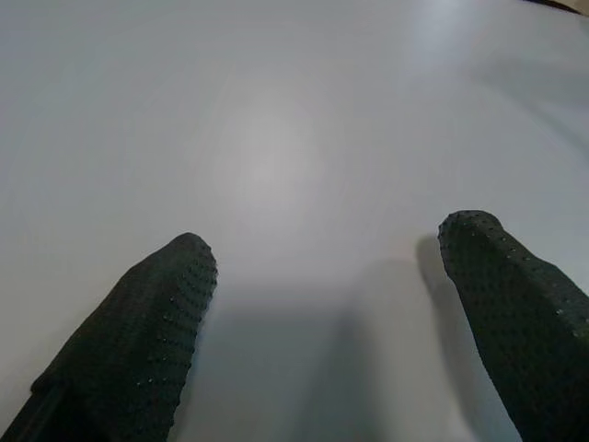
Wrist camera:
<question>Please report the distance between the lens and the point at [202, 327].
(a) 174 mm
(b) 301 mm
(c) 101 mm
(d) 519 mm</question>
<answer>c</answer>
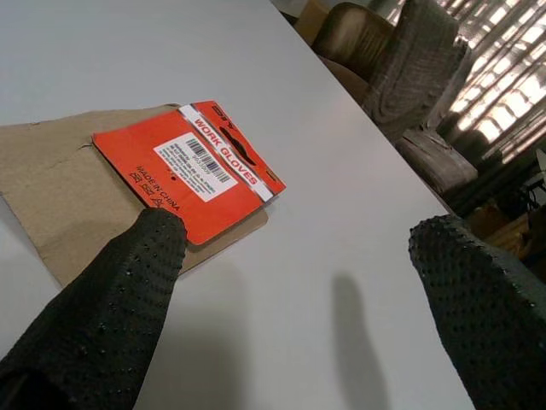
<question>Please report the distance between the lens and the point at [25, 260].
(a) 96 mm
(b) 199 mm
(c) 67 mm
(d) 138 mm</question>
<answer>a</answer>
